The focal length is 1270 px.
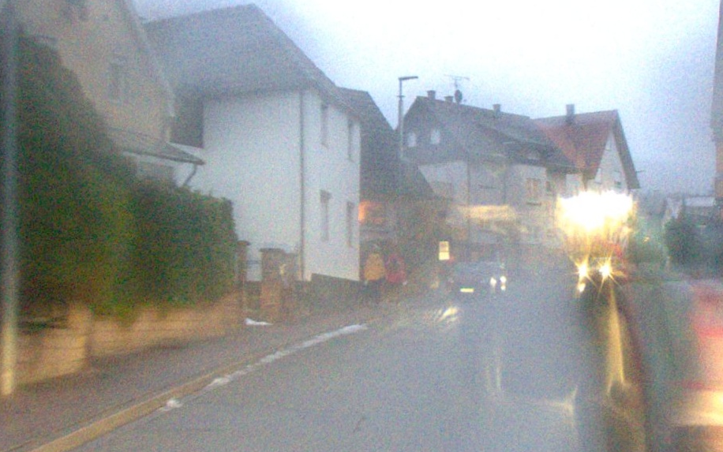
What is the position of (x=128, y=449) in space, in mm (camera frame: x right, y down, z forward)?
(-1924, 1752, 10431)

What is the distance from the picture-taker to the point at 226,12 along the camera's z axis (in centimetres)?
3988

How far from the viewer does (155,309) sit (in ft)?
65.4

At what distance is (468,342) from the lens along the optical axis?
80.1 feet

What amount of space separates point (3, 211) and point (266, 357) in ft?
19.7

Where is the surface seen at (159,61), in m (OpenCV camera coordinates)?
(-5.38, -4.19, 33.95)

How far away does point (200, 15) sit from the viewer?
40.1 meters

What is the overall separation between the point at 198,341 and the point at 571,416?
9079 millimetres

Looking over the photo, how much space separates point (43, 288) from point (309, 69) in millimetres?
20811

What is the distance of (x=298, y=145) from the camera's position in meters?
34.6

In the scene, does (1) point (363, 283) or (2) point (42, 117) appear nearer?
(2) point (42, 117)

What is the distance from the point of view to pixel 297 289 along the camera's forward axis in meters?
31.6

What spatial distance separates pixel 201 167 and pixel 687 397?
90.8 ft

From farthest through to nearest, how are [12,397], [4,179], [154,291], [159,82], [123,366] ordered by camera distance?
[159,82], [154,291], [123,366], [4,179], [12,397]

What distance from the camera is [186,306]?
838 inches

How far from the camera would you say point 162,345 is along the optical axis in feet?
64.8

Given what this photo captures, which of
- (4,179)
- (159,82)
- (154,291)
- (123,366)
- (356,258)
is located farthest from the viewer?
(356,258)

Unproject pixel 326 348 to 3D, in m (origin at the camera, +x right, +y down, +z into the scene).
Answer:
(-0.63, 2.07, 22.65)

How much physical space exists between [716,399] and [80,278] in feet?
26.5

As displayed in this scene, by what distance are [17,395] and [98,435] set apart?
224 cm

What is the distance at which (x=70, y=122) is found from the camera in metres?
15.4

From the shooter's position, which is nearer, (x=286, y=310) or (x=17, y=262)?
(x=17, y=262)
